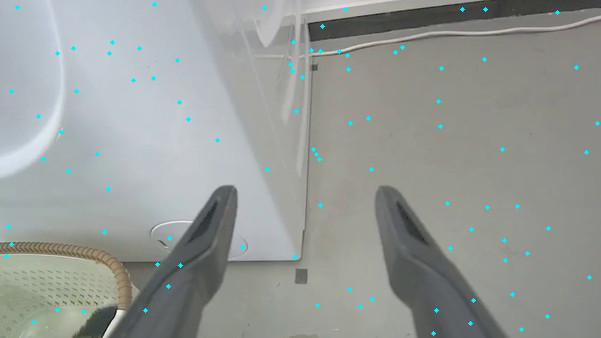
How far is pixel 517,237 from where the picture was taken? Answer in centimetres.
45.5
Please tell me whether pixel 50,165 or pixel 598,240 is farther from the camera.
pixel 598,240
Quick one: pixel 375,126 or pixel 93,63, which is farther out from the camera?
pixel 375,126
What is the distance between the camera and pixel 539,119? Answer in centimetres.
55.2
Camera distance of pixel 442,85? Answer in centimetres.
62.8
